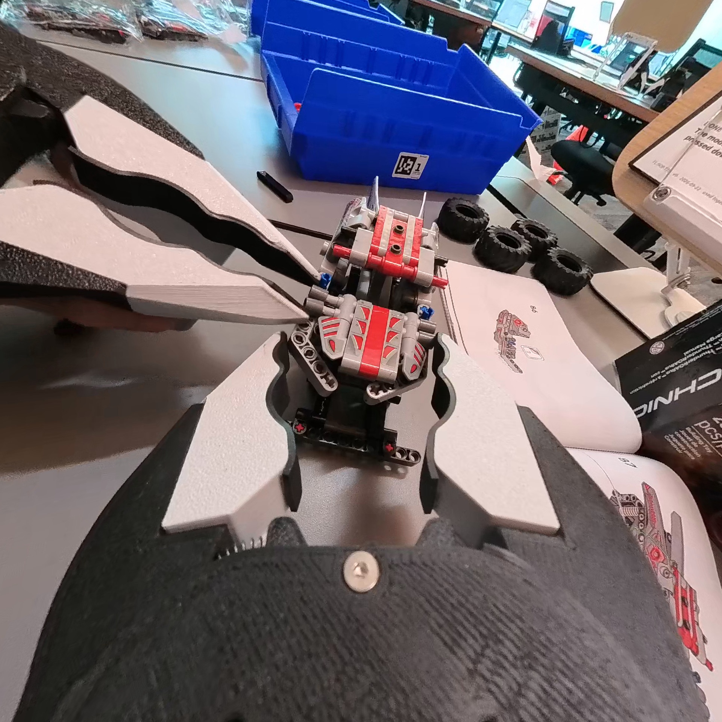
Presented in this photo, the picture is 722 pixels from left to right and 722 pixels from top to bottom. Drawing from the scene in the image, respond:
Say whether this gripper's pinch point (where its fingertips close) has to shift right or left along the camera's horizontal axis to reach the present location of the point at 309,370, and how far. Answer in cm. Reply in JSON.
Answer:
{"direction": "left", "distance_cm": 2.2}

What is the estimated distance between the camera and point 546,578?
0.171 feet

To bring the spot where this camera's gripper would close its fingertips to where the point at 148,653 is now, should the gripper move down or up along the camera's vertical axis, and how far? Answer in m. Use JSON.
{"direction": "down", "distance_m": 0.054}

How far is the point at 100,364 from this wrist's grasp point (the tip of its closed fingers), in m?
0.148

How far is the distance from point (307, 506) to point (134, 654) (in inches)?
4.60

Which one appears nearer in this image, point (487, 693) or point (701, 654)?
point (487, 693)

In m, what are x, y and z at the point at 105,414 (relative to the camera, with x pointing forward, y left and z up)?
(0.156, 0.132, -0.028)

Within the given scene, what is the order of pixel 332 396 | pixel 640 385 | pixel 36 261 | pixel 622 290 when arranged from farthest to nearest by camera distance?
1. pixel 622 290
2. pixel 640 385
3. pixel 332 396
4. pixel 36 261

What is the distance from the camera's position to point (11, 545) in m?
0.120

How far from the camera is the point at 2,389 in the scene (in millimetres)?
151

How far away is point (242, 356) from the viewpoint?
195mm

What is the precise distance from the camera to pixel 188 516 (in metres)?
0.061

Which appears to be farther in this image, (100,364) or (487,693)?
(100,364)

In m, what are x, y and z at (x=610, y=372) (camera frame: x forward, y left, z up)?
(0.271, -0.223, -0.011)

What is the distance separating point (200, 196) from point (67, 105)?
4.8cm

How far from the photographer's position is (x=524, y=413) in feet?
0.285

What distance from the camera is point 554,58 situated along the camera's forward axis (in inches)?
68.67

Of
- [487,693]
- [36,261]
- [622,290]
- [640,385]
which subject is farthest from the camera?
[622,290]

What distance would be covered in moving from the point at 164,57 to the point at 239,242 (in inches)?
23.40

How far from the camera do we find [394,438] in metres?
0.169

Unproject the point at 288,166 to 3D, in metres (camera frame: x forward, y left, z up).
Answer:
(0.357, 0.086, 0.229)

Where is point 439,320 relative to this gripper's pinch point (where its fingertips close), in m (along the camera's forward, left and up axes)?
(0.107, -0.067, 0.021)

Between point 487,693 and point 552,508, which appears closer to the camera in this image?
point 487,693

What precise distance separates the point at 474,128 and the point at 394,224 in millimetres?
293

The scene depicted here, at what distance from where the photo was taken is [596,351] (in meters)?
0.286

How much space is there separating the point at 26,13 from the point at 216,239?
686mm

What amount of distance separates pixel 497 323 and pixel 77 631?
29.0 centimetres
